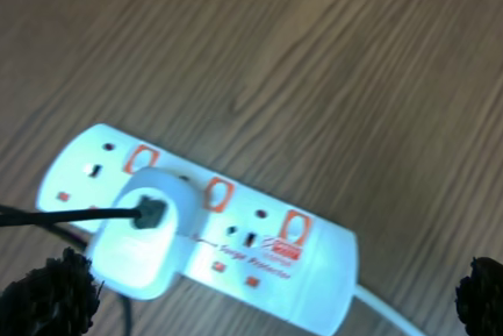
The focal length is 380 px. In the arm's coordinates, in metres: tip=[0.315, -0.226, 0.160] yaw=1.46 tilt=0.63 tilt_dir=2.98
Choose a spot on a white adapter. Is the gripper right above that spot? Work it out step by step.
White adapter: at (145, 235)
Where the gripper would land: (277, 239)
Error right in the picture ≈ -0.071 m
Error up in the picture ≈ 0.003 m
Picture right, in the arm's axes = (cos(yaw), sin(yaw)) = (cos(1.46), sin(1.46)) = (0.111, 0.994)
Picture up, in the arm's axes = (-sin(yaw), cos(yaw)) = (-0.994, 0.111)
Move = error right × picture right + error up × picture up = -0.071 × (0.111, 0.994) + 0.003 × (-0.994, 0.111) = (-0.011, -0.070) m
Goal = tip + move = (0.315, -0.226) + (-0.011, -0.070) = (0.304, -0.296) m
Distance to move = √((-0.011)² + (-0.070)²) = 0.071 m
Lined up (within 0.02 m)? 0.071 ≥ 0.02, so no
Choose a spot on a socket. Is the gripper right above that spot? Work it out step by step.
Socket: at (273, 251)
Where the gripper would land: (277, 239)
Error right in the picture ≈ -0.002 m
Error up in the picture ≈ -0.007 m
Picture right, in the arm's axes = (cos(yaw), sin(yaw)) = (cos(1.46), sin(1.46)) = (0.111, 0.994)
Picture up, in the arm's axes = (-sin(yaw), cos(yaw)) = (-0.994, 0.111)
Move = error right × picture right + error up × picture up = -0.002 × (0.111, 0.994) + (-0.007) × (-0.994, 0.111) = (0.007, -0.003) m
Goal = tip + move = (0.315, -0.226) + (0.007, -0.003) = (0.322, -0.229) m
Distance to move = √(0.007² + (-0.003)²) = 0.008 m
Lined up (within 0.02 m)? 0.008 < 0.02, so yes
